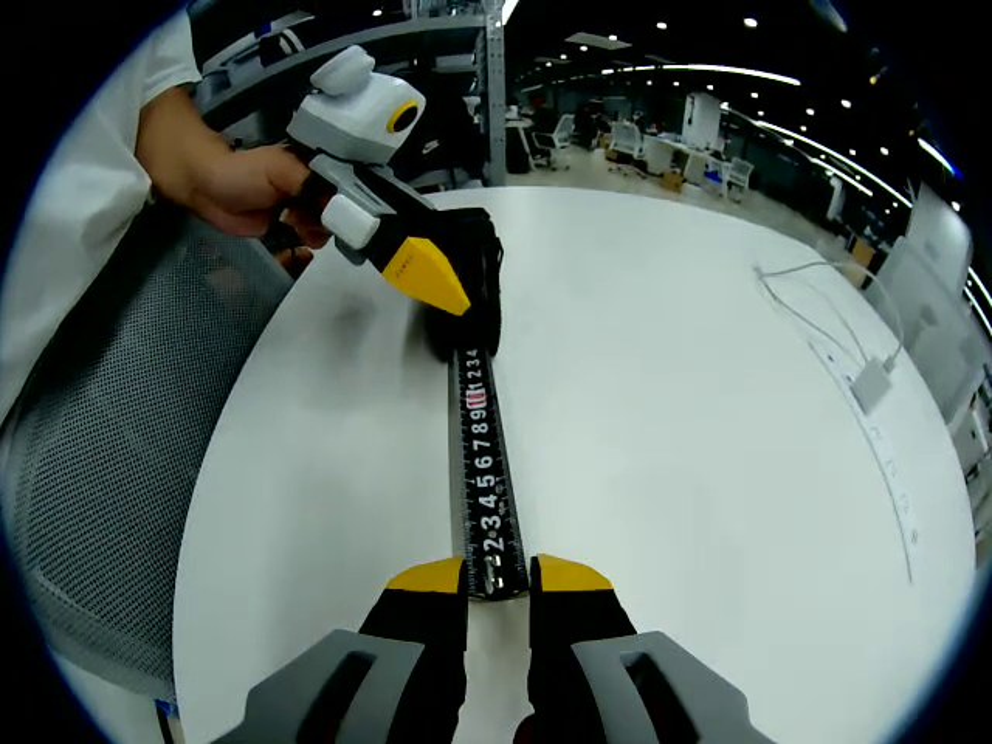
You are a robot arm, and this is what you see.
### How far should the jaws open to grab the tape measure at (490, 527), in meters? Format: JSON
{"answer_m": 0.020}

